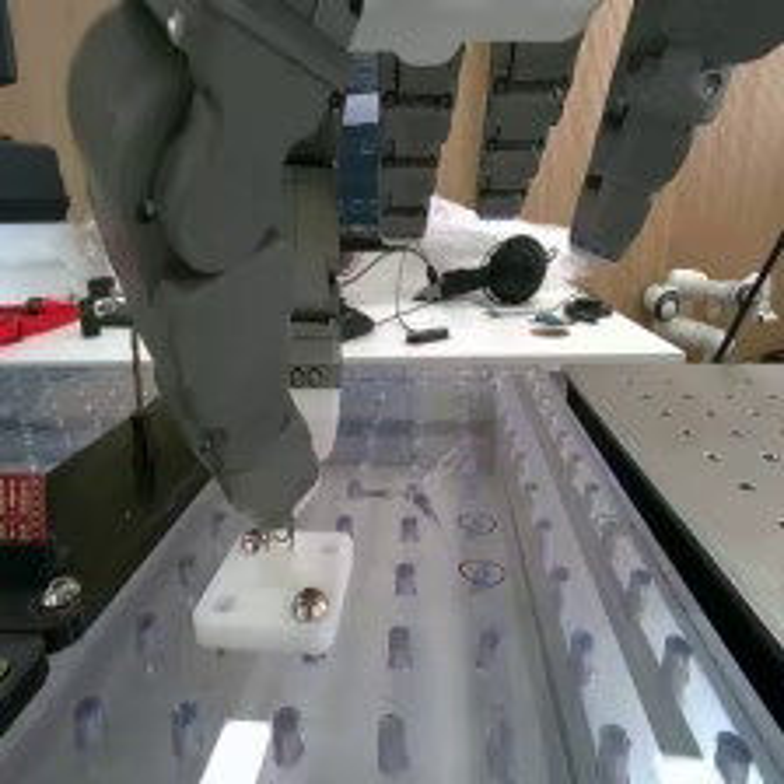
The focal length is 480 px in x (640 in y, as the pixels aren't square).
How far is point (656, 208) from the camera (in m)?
2.274
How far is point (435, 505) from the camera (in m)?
0.189
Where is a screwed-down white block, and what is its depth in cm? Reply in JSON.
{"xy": [250, 607], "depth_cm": 13.2}
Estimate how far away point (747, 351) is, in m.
2.408
